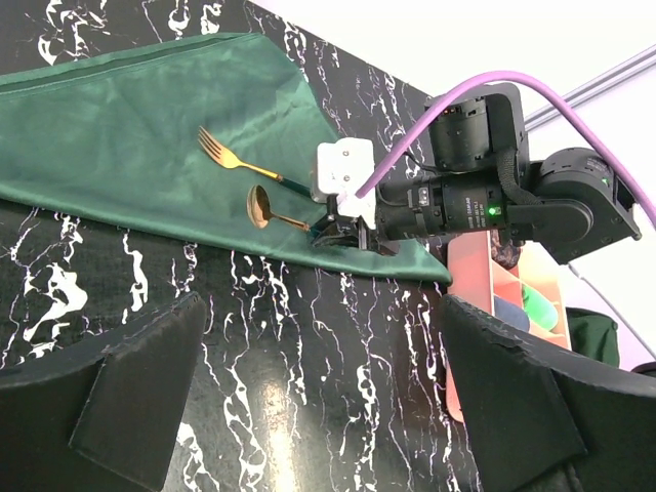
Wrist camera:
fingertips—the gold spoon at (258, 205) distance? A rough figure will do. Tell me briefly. The gap is 30 centimeters.
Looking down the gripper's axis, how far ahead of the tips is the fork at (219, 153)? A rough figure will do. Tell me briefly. Something like 28 centimeters.
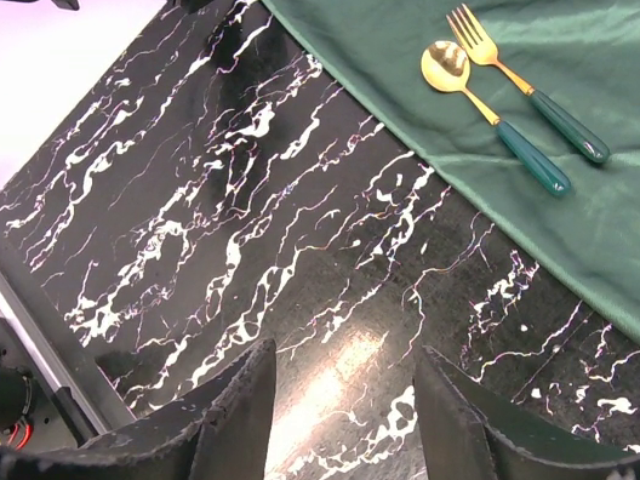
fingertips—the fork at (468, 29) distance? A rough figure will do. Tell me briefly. The gap is 40 centimeters.
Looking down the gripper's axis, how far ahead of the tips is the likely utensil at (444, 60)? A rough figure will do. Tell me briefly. Something like 35 centimeters.
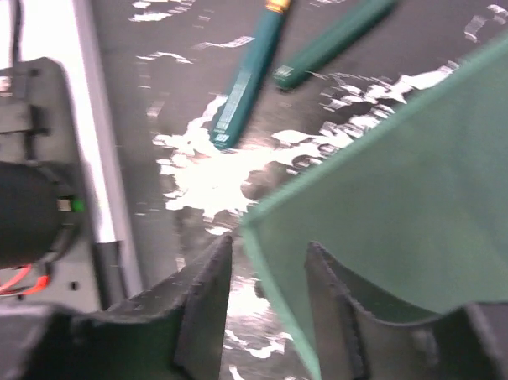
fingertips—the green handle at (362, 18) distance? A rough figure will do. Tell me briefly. The gap is 14 centimeters.
